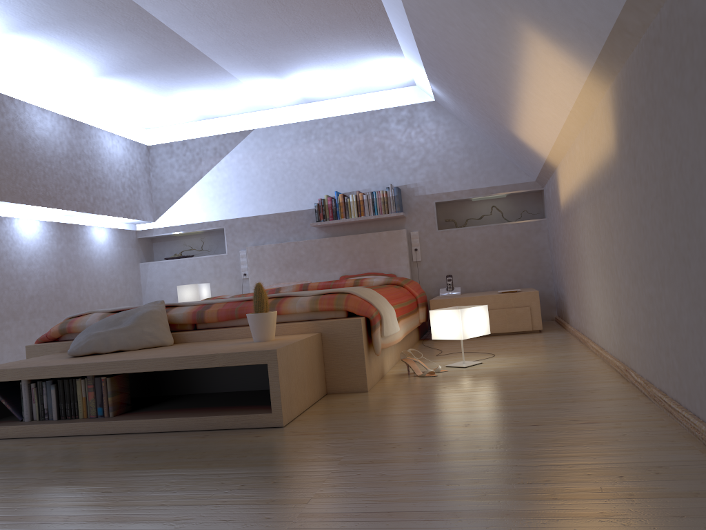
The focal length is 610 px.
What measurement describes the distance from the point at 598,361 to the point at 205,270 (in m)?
4.32

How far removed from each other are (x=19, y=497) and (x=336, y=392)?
4.91 ft

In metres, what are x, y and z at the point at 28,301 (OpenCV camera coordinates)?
(-2.65, 0.30, 4.99)

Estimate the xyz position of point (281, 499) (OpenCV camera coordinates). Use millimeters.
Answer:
(-184, 605, 1579)

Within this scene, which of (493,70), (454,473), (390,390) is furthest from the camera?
(493,70)

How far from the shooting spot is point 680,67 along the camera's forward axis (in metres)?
1.65

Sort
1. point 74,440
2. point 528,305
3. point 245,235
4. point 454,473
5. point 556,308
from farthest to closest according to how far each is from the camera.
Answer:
point 245,235
point 556,308
point 528,305
point 74,440
point 454,473

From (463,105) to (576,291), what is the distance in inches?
73.9

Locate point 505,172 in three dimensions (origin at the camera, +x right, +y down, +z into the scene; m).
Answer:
(1.44, -0.87, 5.77)

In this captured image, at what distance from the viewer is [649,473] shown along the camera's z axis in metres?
1.51

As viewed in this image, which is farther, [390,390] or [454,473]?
[390,390]

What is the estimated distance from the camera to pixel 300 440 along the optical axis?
2159 millimetres

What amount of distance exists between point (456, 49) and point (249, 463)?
2839 mm

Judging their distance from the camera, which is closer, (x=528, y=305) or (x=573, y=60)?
(x=573, y=60)

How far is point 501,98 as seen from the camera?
3977 mm

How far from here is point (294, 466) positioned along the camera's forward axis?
1.86m

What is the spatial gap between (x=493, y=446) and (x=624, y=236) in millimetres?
1165

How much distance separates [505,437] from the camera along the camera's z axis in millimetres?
1953

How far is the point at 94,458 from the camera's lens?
2.18 m

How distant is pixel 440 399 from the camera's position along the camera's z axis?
8.61 feet

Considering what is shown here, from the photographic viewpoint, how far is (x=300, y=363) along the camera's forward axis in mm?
2661

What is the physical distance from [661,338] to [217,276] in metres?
4.97
